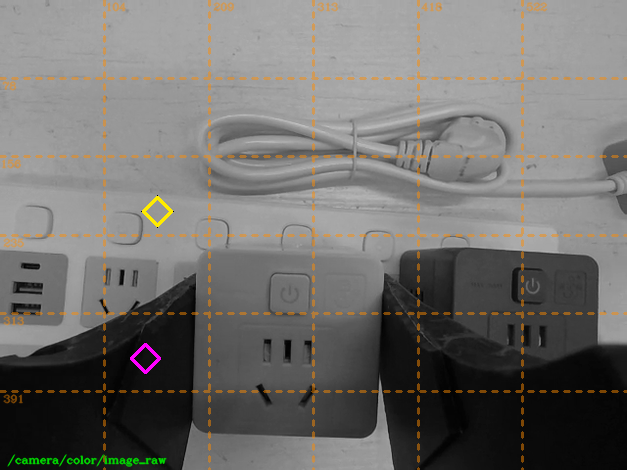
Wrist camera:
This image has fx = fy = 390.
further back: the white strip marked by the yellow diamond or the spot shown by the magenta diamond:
the white strip marked by the yellow diamond
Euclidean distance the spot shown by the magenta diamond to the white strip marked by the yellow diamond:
10.5 centimetres
